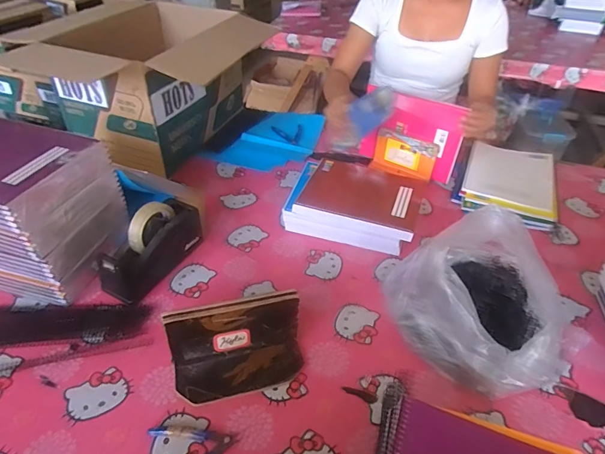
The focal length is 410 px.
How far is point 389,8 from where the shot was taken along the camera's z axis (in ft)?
3.801

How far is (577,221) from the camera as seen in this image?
40.42 inches

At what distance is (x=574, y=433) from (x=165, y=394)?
60.9cm

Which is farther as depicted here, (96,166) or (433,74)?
(433,74)

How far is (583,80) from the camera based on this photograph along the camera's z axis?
196.3 cm

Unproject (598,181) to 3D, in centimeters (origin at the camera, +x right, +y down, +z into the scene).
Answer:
(82.8, -12.9, 116.2)

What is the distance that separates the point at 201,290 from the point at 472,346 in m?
0.482

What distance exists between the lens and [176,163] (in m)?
1.112

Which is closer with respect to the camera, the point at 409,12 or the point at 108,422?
the point at 108,422

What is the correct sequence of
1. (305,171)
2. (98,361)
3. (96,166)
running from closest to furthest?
(98,361), (96,166), (305,171)

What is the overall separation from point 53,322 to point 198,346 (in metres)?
0.283

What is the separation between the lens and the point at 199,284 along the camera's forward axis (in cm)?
80.3

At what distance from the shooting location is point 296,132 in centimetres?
129.9

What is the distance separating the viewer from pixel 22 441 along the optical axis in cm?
56.7

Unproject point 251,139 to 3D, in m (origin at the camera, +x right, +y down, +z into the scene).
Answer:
(-0.151, -0.260, 1.234)

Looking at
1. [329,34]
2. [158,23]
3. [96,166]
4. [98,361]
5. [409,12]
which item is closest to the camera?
[98,361]

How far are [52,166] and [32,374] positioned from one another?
1.078ft

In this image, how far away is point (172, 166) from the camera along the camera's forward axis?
110.0 cm

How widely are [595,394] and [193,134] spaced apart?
1.044 metres

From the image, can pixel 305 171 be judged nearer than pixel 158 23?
Yes

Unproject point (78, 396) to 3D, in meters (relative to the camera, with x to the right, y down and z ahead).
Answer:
(-0.336, 0.254, 0.624)

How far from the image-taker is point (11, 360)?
0.662 meters

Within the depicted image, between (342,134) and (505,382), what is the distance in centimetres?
61.4
